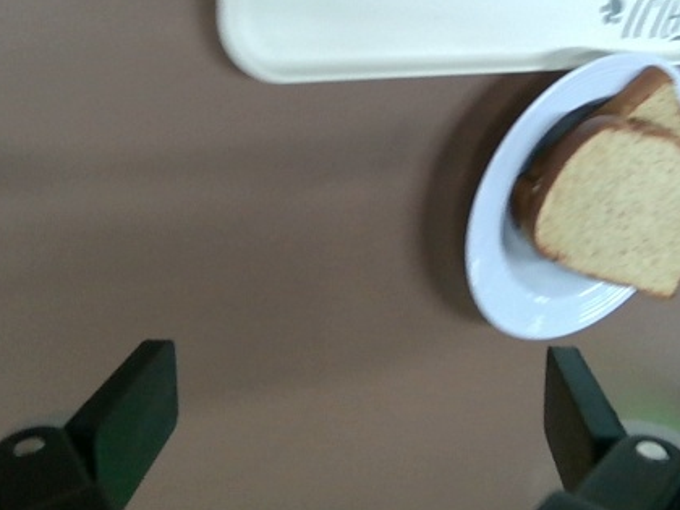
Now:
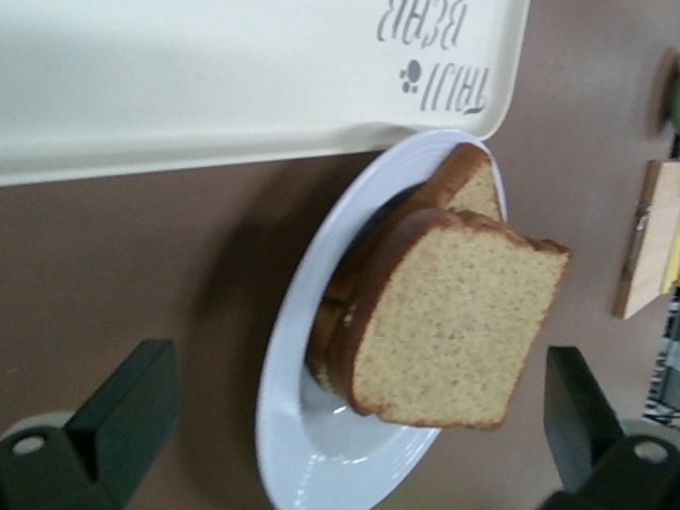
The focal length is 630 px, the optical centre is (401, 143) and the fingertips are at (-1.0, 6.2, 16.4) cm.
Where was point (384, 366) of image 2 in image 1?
[561, 226]
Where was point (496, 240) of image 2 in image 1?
[664, 145]
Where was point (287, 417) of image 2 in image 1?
[491, 255]
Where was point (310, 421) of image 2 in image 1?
[513, 263]
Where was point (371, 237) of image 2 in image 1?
[561, 133]
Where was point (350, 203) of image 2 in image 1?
[540, 107]
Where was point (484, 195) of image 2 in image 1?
[668, 109]
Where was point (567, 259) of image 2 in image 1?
out of view
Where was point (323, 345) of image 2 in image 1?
[522, 207]
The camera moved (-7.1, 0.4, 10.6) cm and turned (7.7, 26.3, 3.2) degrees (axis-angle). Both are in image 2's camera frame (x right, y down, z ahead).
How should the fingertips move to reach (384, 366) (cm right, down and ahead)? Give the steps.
Match in image 1: (561, 226)
Lens distortion: small
With the camera's turn undone = (561, 226) rotated by (-7.7, -26.3, -3.2) degrees = (274, 313)
Disparity in x = 274 - 384 = -110 px
Pixels from centre = 274 - 401 = -127 px
Depth = (focal length * move right - pixels from centre * move ahead) / disparity = (630 * (-7.1) - (-127) * 10.6) / (-110) = (-4473 - (-1346.2)) / (-110) = -3126.8 / (-110) = 28.4 cm
Right of the camera = (x - centre x) * depth / focal length = (384 - 401) * 28.4 / 630 = -0.8 cm
Down from the camera = (y - centre y) * depth / focal length = (366 - 143) * 28.4 / 630 = 10.1 cm
From the fingertips = (right, down, depth) - fingertips = (-0.8, 10.1, 28.4) - (-1.0, 6.2, 16.4) = (0.2, 3.9, 12.0) cm
Between the fingers? no
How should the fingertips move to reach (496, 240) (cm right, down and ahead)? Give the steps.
Match in image 1: (664, 145)
Lens distortion: small
With the camera's turn undone = (664, 145) rotated by (-7.7, -26.3, -3.2) degrees = (364, 222)
Disparity in x = 364 - 496 = -132 px
Pixels from centre = 364 - 401 = -37 px
Depth = (focal length * move right - pixels from centre * move ahead) / disparity = (630 * (-7.1) - (-37) * 10.6) / (-132) = (-4473 - (-392.2)) / (-132) = -4080.8 / (-132) = 30.9 cm
Right of the camera = (x - centre x) * depth / focal length = (496 - 401) * 30.9 / 630 = 4.7 cm
Down from the camera = (y - centre y) * depth / focal length = (240 - 143) * 30.9 / 630 = 4.8 cm
From the fingertips = (right, down, depth) - fingertips = (4.7, 4.8, 30.9) - (-1.0, 6.2, 16.4) = (5.7, -1.4, 14.5) cm
Between the fingers? no
